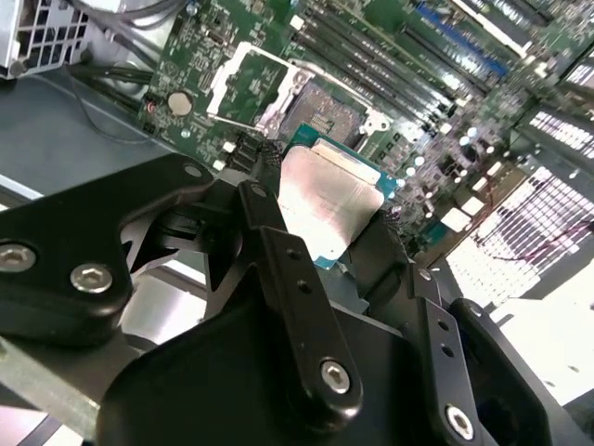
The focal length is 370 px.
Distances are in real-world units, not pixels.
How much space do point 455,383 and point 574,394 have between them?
2.040ft

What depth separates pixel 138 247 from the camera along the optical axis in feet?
0.303

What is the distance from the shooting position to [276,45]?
29.4cm

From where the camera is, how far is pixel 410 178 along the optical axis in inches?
13.66

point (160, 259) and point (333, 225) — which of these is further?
point (333, 225)

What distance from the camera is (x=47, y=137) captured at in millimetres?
253

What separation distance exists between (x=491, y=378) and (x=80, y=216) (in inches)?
4.08

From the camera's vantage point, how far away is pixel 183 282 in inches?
9.02

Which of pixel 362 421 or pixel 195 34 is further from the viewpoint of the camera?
pixel 195 34

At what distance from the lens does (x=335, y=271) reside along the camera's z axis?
339 millimetres

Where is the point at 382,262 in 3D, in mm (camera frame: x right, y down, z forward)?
(31, 15, 132)

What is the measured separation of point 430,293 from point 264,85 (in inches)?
9.90

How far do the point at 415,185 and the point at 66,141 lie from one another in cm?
29.3

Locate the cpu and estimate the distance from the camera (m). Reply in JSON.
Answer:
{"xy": [327, 203], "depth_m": 0.145}

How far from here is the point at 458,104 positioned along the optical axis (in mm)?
302

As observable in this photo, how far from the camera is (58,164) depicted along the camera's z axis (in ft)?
0.770

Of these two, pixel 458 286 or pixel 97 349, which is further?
pixel 458 286

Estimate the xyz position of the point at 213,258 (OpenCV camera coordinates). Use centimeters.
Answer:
(-2.4, 1.1, 10.9)
